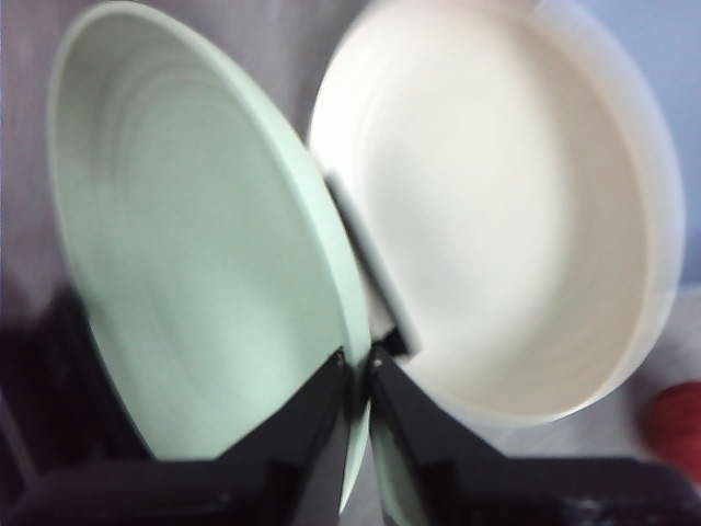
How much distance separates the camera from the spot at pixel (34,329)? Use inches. It's about 10.5 in away.
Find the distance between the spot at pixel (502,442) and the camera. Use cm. Its depth is about 34.5 cm.
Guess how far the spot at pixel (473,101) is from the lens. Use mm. Roughly 233 mm from the viewpoint.
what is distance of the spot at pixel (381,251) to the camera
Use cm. I'd estimate 30.2 cm.
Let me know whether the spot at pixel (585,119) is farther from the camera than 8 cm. Yes
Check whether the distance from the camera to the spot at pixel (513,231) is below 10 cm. No
